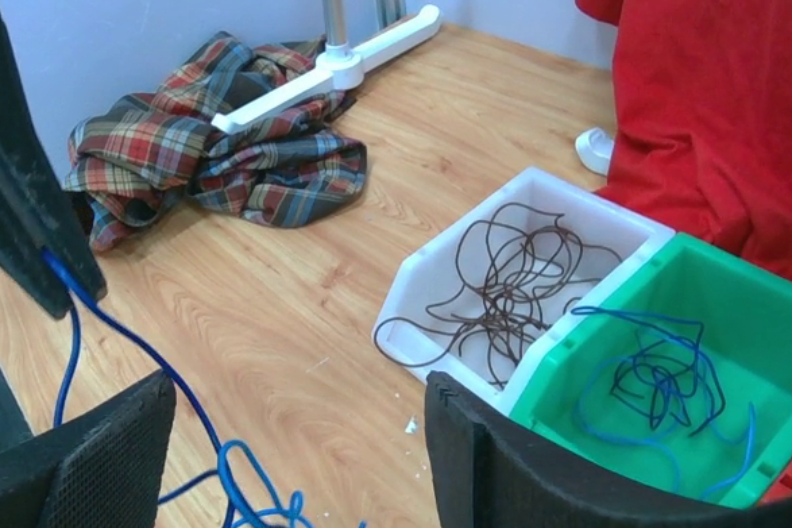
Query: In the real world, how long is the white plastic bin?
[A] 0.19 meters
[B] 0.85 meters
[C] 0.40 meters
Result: A
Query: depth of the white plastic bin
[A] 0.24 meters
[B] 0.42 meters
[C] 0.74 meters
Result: B
